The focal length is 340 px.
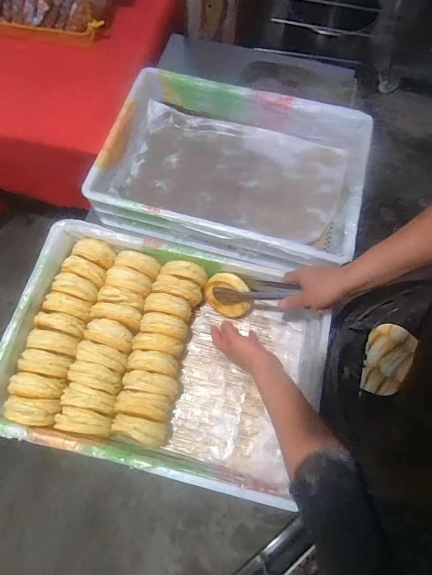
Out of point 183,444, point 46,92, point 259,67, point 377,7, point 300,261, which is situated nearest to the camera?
point 183,444

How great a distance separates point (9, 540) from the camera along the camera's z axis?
4.664 feet

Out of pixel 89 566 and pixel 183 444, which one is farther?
pixel 89 566

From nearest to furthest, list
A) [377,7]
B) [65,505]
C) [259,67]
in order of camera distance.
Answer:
1. [259,67]
2. [65,505]
3. [377,7]

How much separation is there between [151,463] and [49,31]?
1423 millimetres

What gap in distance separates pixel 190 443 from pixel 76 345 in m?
0.301

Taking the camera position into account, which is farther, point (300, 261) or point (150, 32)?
point (150, 32)

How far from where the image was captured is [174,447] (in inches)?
26.67

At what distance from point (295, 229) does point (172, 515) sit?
1.212 m

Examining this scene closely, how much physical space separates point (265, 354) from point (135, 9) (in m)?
1.465

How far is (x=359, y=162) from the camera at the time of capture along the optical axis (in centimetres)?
81.3

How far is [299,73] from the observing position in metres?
0.957

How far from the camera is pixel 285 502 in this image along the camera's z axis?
554 mm

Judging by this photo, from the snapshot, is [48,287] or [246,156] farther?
[246,156]

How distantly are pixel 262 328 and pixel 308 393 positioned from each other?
18.7 cm

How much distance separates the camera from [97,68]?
4.310 feet

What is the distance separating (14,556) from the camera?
140.3cm

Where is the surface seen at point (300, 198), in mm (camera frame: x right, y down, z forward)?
(222, -233, 891)

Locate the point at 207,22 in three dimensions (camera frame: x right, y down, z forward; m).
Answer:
(-0.034, -1.035, 1.327)

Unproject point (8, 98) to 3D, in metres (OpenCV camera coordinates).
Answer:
(-0.760, -0.695, 1.248)

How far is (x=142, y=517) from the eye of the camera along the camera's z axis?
4.419 ft

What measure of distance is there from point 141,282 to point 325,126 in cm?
62.6

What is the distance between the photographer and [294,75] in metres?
0.945
